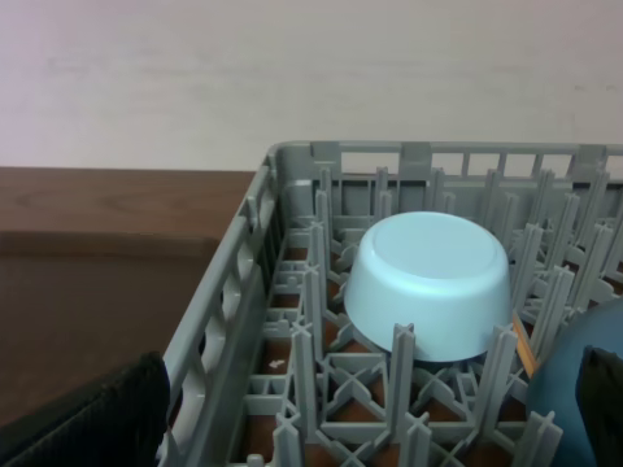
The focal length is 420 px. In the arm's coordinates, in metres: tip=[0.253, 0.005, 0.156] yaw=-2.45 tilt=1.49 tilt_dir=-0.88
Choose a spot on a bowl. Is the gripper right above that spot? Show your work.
Bowl: at (426, 299)
Spot straight below the gripper: below the picture
Gap right in the picture: about 0.035 m
Gap up in the picture: about 0.127 m
Picture right, in the arm's axes = (cos(yaw), sin(yaw)) = (cos(-2.45), sin(-2.45)) = (-0.770, -0.638)
Picture up, in the arm's axes = (-sin(yaw), cos(yaw)) = (0.638, -0.770)
Move = gap right * picture right + gap up * picture up = 0.035 * (-0.770, -0.638) + 0.127 * (0.638, -0.770) = (0.054, -0.120) m
Goal = tip + move = (0.253, 0.005) + (0.054, -0.120) = (0.307, -0.115) m
Distance to move = sqrt(0.054^2 + (-0.120)^2) = 0.132 m
Lined up (within 0.02 m)? 0.132 >= 0.02, so no
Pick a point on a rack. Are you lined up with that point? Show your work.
Rack: at (232, 311)
Spot straight below the gripper: below the picture
Gap right in the picture: about -0.084 m
Gap up in the picture: about 0.141 m
Picture right, in the arm's axes = (cos(yaw), sin(yaw)) = (cos(-2.45), sin(-2.45)) = (-0.770, -0.638)
Picture up, in the arm's axes = (-sin(yaw), cos(yaw)) = (0.638, -0.770)
Move = gap right * picture right + gap up * picture up = -0.084 * (-0.770, -0.638) + 0.141 * (0.638, -0.770) = (0.155, -0.055) m
Goal = tip + move = (0.253, 0.005) + (0.155, -0.055) = (0.408, -0.050) m
Distance to move = sqrt(0.155^2 + (-0.055)^2) = 0.164 m
Lined up (within 0.02 m)? 0.164 >= 0.02, so no
